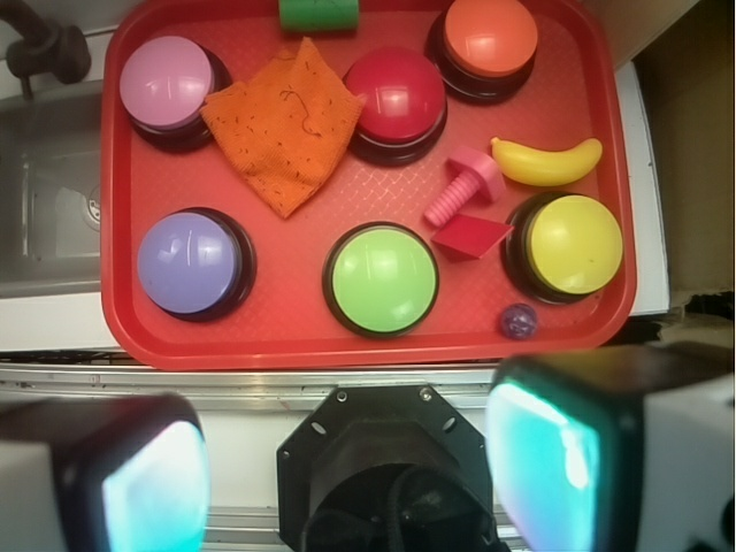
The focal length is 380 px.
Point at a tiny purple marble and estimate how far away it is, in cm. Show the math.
Pixel: (519, 321)
Edges: (498, 322), (537, 322)
Span in the image = 537 - 498 = 39 px
Physical span ≈ 2.7 cm
Distance from the camera = focal length × physical span / span in the image = 380 × 2.7 / 39 = 26.3 cm
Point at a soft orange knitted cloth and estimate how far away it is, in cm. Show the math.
Pixel: (286, 123)
Edges: (233, 168), (341, 79)
Span in the image = √((341 - 233)² + (168 - 79)²) = 140 px
Physical span ≈ 10.0 cm
Distance from the camera = focal length × physical span / span in the image = 380 × 10.0 / 140 = 27.1 cm
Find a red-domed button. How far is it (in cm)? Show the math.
Pixel: (396, 96)
Edges: (384, 47), (410, 141)
Span in the image = √((410 - 384)² + (141 - 47)²) = 98 px
Physical span ≈ 7.0 cm
Distance from the camera = focal length × physical span / span in the image = 380 × 7.0 / 98 = 27.1 cm
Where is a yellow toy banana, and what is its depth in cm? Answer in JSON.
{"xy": [549, 161], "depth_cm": 27.7}
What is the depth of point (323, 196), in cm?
29.3
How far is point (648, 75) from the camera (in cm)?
31.4
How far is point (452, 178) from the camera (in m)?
0.296
